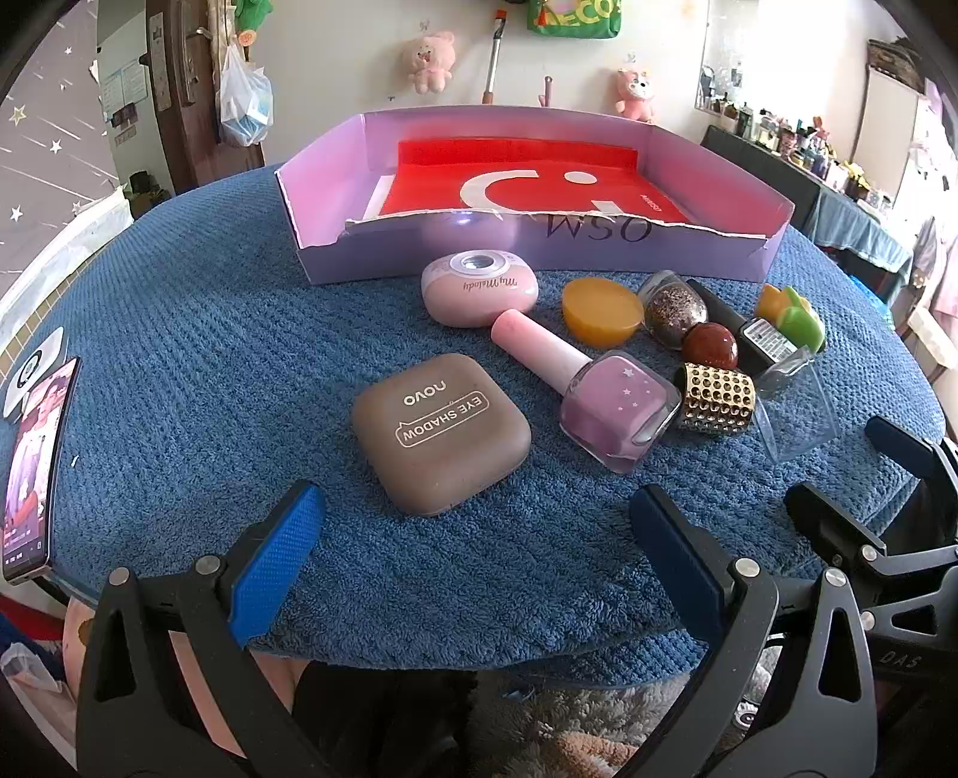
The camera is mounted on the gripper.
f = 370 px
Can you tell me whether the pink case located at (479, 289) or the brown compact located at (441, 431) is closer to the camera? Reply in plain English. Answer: The brown compact, it seems.
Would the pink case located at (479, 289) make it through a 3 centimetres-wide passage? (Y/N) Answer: N
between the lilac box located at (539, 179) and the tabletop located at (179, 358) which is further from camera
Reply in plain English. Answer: The lilac box, it's more distant.
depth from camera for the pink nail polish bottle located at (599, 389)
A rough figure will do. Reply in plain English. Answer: Approximately 12 centimetres.
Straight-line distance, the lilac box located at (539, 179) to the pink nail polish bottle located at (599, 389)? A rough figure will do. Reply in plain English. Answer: Roughly 27 centimetres.
